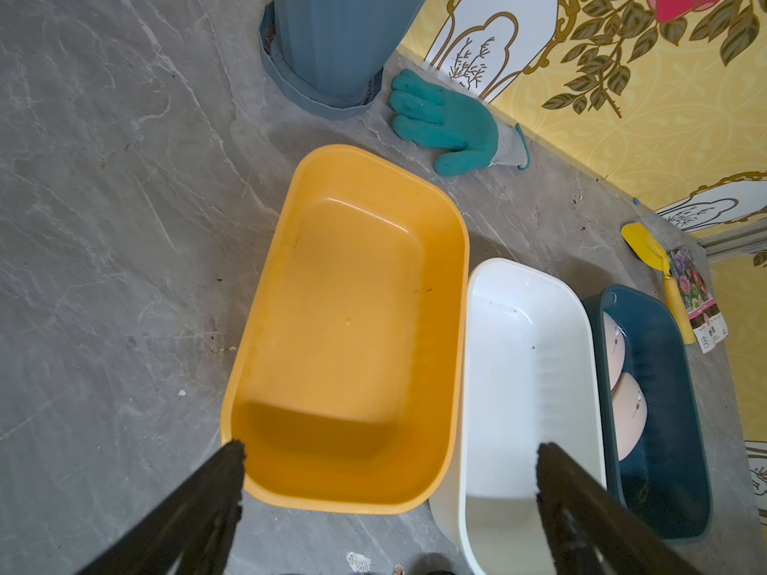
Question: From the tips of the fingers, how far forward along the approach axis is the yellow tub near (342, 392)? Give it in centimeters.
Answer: 14.2cm

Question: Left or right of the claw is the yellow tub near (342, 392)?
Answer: Left

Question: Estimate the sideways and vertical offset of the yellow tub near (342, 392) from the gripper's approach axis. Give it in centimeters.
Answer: 3.6cm to the left, then 11.7cm down

